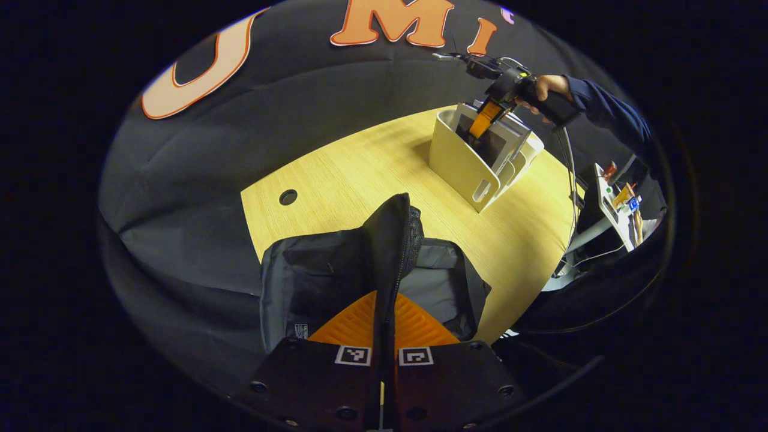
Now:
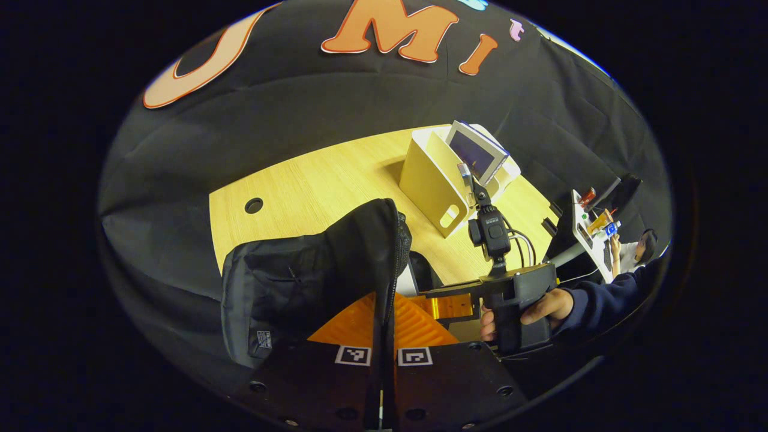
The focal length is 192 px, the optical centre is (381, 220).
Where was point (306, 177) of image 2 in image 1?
[336, 165]
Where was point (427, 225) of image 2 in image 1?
[461, 201]
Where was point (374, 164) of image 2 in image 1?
[401, 146]
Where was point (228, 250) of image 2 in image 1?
[267, 245]
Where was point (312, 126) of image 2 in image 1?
[335, 115]
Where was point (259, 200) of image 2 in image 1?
[293, 191]
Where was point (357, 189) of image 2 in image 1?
[389, 171]
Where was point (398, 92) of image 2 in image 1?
[413, 76]
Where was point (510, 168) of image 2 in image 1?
[534, 143]
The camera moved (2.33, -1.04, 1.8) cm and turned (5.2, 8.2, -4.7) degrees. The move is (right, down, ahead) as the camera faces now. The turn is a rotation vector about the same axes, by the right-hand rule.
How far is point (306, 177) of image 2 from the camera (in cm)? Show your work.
Same point in image 1: (336, 165)
Lens distortion: too large to triangulate
Depth ≈ 54.1 cm
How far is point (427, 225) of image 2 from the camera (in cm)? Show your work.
Same point in image 1: (461, 201)
Lens distortion: small
Without the rotation = (461, 201) rotated by (-5.2, -8.2, 4.7) degrees = (431, 224)
Shift in x = 431 − 427 = 4 px, too small to triangulate
Depth ≈ 50.9 cm
